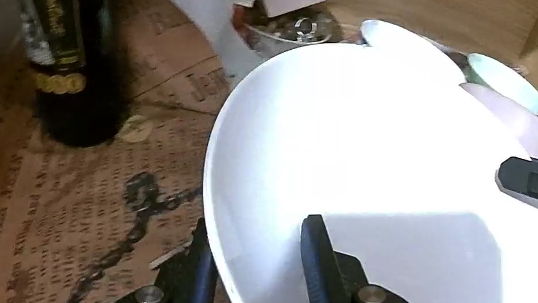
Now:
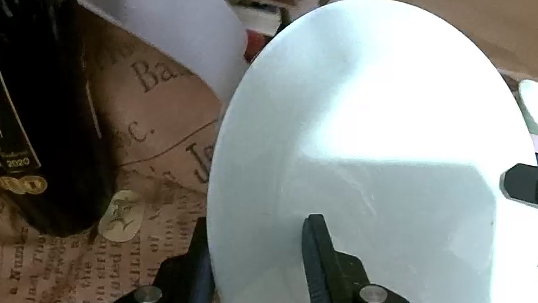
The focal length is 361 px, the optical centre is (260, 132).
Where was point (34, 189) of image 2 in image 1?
[73, 87]
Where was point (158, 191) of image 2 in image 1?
[164, 112]
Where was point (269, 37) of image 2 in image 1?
[247, 9]
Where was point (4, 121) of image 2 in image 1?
[68, 24]
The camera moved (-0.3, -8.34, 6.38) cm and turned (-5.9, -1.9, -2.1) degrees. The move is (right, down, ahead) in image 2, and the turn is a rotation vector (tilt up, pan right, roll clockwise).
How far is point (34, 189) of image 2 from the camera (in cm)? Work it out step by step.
Match in image 1: (73, 87)
Lens distortion: too large to triangulate
Depth ~ 15.0 cm
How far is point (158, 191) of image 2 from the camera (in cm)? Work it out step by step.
Match in image 1: (164, 112)
Lens distortion: small
With the camera's turn undone = (164, 112) rotated by (5.9, 1.9, 2.1) degrees = (177, 71)
Disparity in y = 71 - 191 = -120 px
Pixels from centre = 71 - 132 = -61 px
Depth = (focal length * move down - pixels from centre * move ahead) / disparity = (361 * (-8.34) - (-61) * 6.38) / (-120) = (-3010.74 - (-389.18)) / (-120) = -2621.56 / (-120) = 21.8 cm
